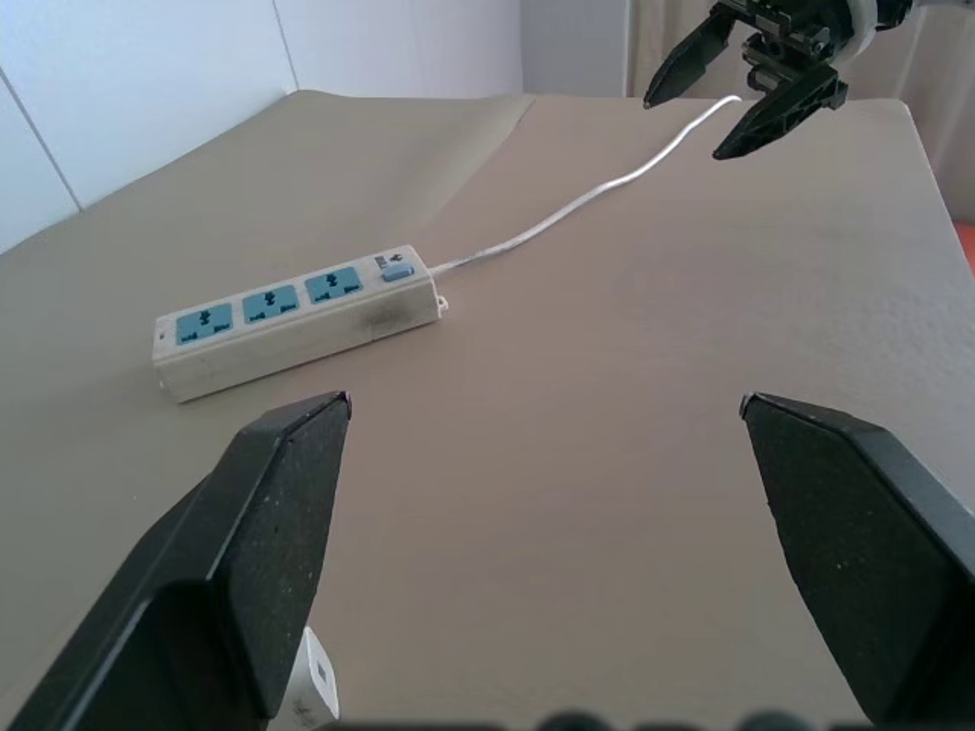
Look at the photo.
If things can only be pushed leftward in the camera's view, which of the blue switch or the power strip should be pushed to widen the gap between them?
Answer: the power strip
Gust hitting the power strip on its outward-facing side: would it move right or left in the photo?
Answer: right
